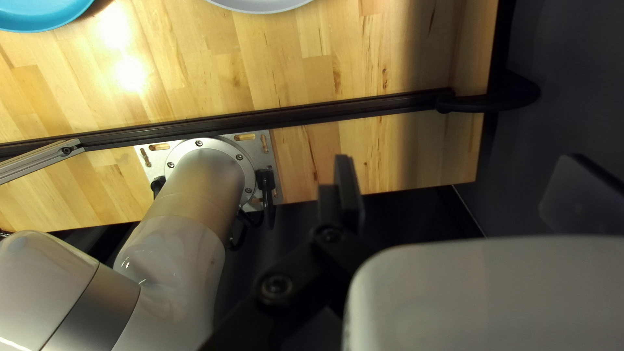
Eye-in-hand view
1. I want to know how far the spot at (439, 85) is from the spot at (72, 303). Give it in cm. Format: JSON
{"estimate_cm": 42.5}
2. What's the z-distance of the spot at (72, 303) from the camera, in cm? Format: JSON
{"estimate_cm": 21.9}
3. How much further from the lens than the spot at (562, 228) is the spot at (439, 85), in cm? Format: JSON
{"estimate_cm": 29.4}
